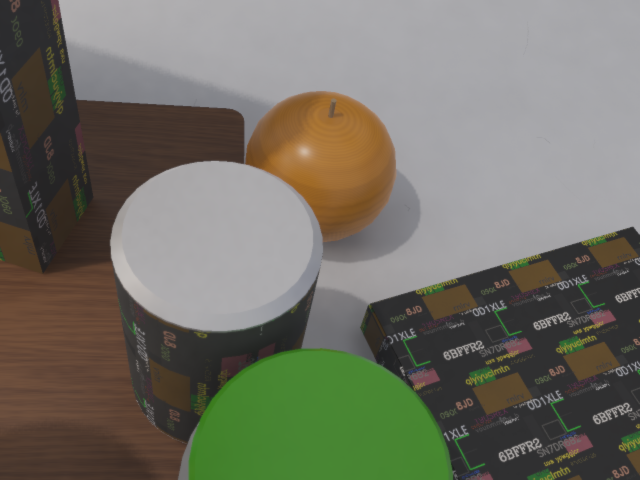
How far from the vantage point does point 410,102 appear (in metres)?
0.474

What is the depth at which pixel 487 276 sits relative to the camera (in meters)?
0.369

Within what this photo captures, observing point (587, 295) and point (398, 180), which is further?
point (398, 180)

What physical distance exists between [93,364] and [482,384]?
0.178 metres

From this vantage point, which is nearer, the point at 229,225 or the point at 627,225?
the point at 229,225

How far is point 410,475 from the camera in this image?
22.6cm

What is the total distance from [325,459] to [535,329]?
0.167m

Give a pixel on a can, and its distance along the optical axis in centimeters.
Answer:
(210,282), 24.3 centimeters

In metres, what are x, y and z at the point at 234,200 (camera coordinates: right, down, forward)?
(-0.031, -0.014, 0.265)

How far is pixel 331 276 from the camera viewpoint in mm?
385

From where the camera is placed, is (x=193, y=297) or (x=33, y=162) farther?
(x=33, y=162)

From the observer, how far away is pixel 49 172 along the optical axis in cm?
33.4

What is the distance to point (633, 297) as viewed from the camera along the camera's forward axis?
0.374m

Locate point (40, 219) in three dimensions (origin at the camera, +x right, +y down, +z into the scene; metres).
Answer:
(-0.130, -0.009, 0.340)

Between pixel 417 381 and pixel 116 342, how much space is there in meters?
0.141

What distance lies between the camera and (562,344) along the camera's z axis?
351 millimetres

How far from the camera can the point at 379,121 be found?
0.368 metres

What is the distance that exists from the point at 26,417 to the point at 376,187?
0.189m
